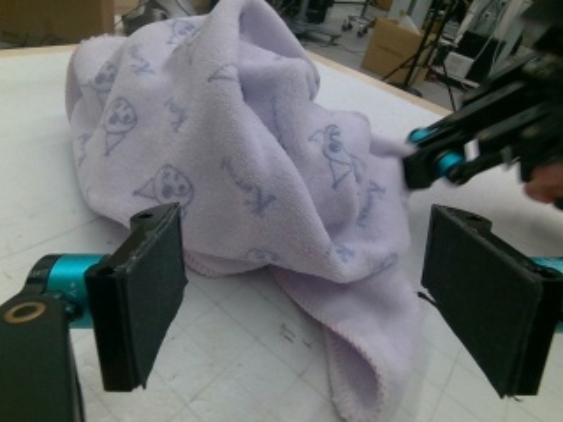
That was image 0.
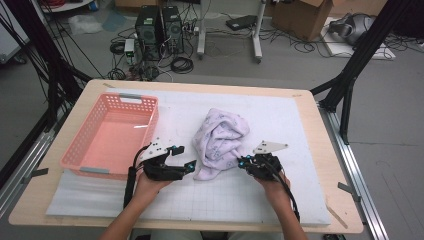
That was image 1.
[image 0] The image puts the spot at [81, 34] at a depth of 191.8cm.
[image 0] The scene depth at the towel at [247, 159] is 14.4cm.
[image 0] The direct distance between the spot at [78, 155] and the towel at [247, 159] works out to 11.3cm.
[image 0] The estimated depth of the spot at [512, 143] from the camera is 21.2cm.
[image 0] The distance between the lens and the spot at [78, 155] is 20.1cm.
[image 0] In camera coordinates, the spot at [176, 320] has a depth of 15.7cm.
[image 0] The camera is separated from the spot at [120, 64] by 18.9cm.
